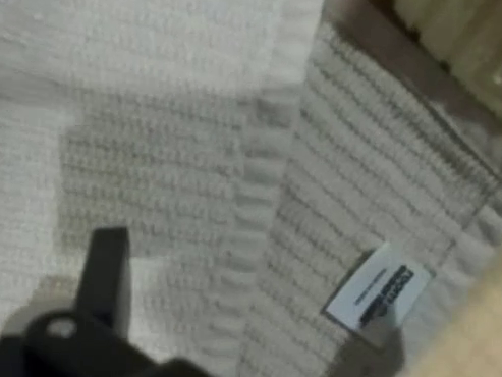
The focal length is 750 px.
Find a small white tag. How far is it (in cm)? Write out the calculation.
Position in the image: (370, 307)
Edges: (352, 331), (403, 258)
Size in pixels = sqrt((403 - 352)^2 + (331 - 258)^2) = 89 px
Actual size ≈ 2.4 cm
Distance = focal length * actual size / size in pixels = 750 * 2.4 / 89 = 20.2 cm
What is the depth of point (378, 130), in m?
0.201
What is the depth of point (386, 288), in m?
0.203
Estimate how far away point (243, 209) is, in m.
0.189
